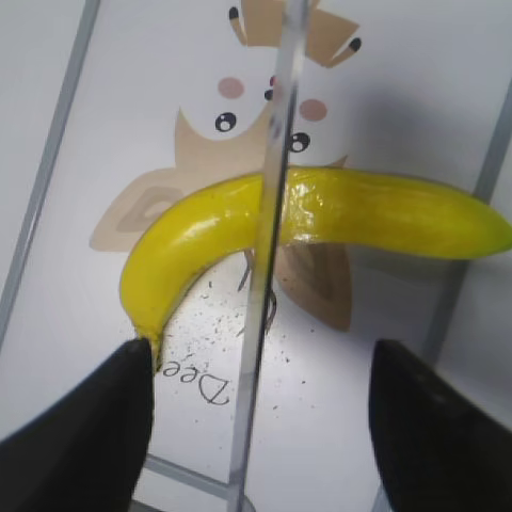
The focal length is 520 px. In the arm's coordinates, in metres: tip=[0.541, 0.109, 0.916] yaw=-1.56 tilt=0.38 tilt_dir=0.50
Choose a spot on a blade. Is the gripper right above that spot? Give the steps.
Blade: pixel (293, 36)
Spot straight below the gripper: (308, 300)
Gap right in the image ≈ -0.010 m
Gap up in the image ≈ 0.129 m
Image right, in the arm's axes = (cos(yaw), sin(yaw)) = (cos(-1.56), sin(-1.56)) = (0.011, -1.000)
Image up, in the arm's axes = (-sin(yaw), cos(yaw)) = (1.000, 0.011)
Move = gap right · image right + gap up · image up = -0.010 · (0.011, -1.000) + 0.129 · (1.000, 0.011) = (0.129, 0.011) m
Goal = tip + move = (0.541, 0.109) + (0.129, 0.011) = (0.670, 0.120) m
Length of the move = √(0.129² + 0.011²) = 0.129 m
Lined up (within 0.02 m)? 0.129 ≥ 0.02, so no
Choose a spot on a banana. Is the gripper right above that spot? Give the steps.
Banana: pixel (390, 212)
Spot straight below the gripper: (308, 300)
Gap right in the image ≈ 0.036 m
Gap up in the image ≈ 0.043 m
Image right, in the arm's axes = (cos(yaw), sin(yaw)) = (cos(-1.56), sin(-1.56)) = (0.011, -1.000)
Image up, in the arm's axes = (-sin(yaw), cos(yaw)) = (1.000, 0.011)
Move = gap right · image right + gap up · image up = 0.036 · (0.011, -1.000) + 0.043 · (1.000, 0.011) = (0.043, -0.036) m
Goal = tip + move = (0.541, 0.109) + (0.043, -0.036) = (0.584, 0.073) m
Length of the move = √(0.043² + (-0.036)²) = 0.056 m
Lined up (within 0.02 m)? 0.056 ≥ 0.02, so no
